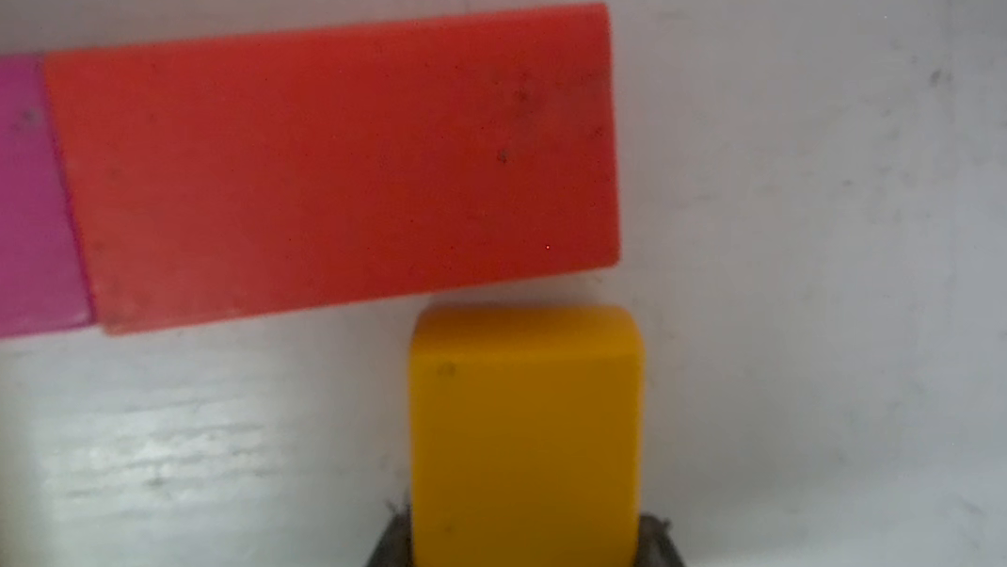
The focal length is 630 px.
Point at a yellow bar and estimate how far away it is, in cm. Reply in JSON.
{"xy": [526, 379], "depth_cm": 7.5}
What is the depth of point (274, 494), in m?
0.088
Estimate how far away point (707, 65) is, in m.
0.083
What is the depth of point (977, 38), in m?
0.088
